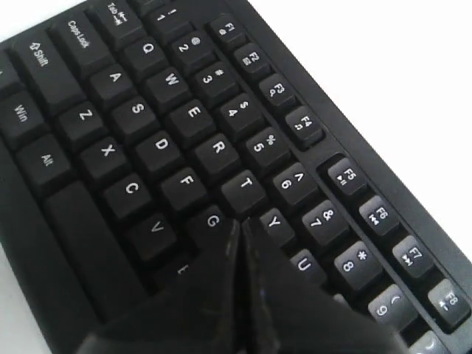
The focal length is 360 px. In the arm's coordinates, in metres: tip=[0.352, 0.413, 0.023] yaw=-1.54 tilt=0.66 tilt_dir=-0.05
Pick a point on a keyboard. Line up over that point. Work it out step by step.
Keyboard: at (159, 119)
Where the gripper would land: (236, 266)
Gap right in the picture ≈ -0.032 m
Gap up in the picture ≈ 0.059 m
Picture right, in the arm's axes = (cos(yaw), sin(yaw)) = (cos(-1.54), sin(-1.54)) = (0.031, -1.000)
Picture up, in the arm's axes = (-sin(yaw), cos(yaw)) = (1.000, 0.031)
Move = gap right * picture right + gap up * picture up = -0.032 * (0.031, -1.000) + 0.059 * (1.000, 0.031) = (0.058, 0.034) m
New position = tip + move = (0.352, 0.413) + (0.058, 0.034) = (0.410, 0.447) m
Distance to move = sqrt(0.058^2 + 0.034^2) = 0.067 m
Lined up to begin with (within 0.02 m)? 0.067 >= 0.02, so no
